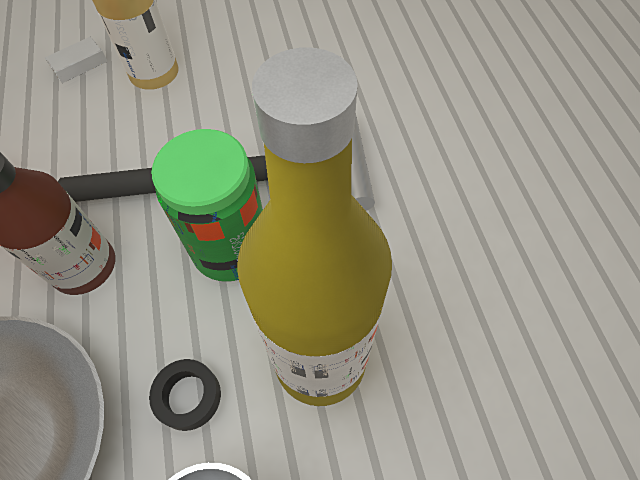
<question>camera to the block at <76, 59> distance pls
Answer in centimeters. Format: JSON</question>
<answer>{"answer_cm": 55.0}</answer>
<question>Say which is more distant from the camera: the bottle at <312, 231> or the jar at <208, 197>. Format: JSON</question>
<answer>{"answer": "jar"}</answer>
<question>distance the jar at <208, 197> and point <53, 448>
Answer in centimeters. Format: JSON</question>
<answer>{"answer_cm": 23.0}</answer>
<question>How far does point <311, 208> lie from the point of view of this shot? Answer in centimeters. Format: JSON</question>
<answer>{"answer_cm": 16.9}</answer>
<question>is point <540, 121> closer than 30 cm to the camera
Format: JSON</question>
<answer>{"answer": false}</answer>
